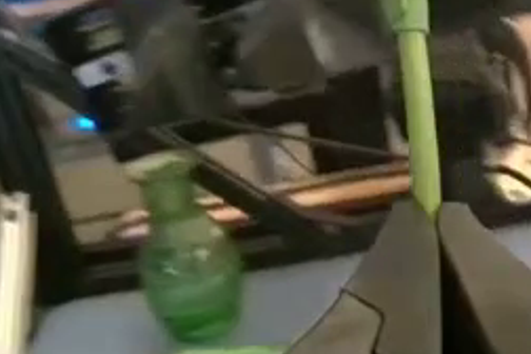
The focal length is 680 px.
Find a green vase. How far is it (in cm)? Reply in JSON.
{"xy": [186, 253], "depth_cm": 48.5}
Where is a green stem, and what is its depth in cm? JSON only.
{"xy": [416, 76], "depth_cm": 12.0}
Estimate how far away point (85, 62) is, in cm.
27.9
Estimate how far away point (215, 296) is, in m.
0.493
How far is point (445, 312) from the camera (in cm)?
8.1
